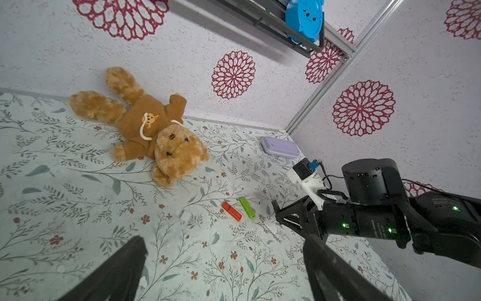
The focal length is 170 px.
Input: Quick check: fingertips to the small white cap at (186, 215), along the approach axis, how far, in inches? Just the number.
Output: 8.3
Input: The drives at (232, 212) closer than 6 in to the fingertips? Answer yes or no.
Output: no
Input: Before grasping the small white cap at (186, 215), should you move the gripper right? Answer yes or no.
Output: no
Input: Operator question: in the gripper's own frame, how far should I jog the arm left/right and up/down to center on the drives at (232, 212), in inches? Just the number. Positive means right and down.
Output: (0.4, 9.3)
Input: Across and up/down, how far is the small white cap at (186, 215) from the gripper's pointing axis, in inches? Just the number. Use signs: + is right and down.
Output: (-3.7, 8.0)
